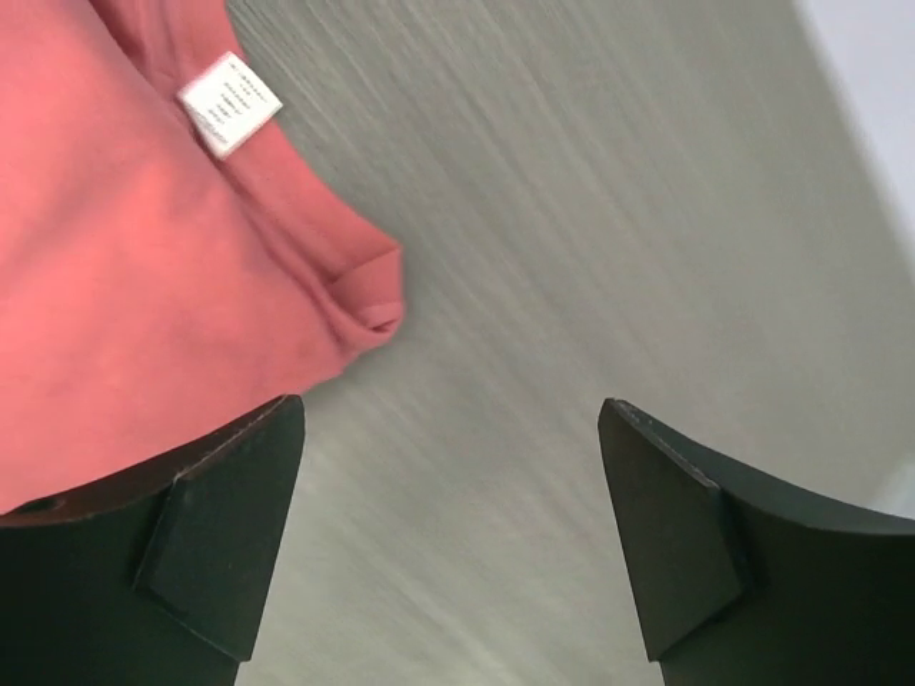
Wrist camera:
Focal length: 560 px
- From the wrist camera's view, which side of the tag at (226, 100) faces toward the gripper: left or right?
- right
- Is the tag at (226, 100) closer to the image's left edge than to its right edge?
- yes
